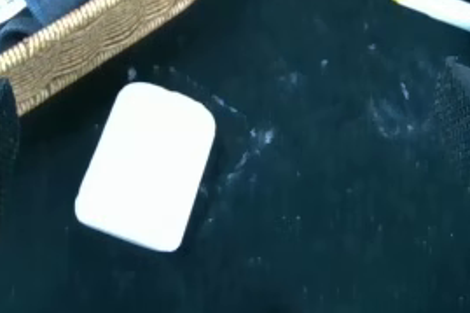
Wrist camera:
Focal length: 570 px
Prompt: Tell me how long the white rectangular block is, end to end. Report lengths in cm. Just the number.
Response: 8.4

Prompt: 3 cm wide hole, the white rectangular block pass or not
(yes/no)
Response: No.

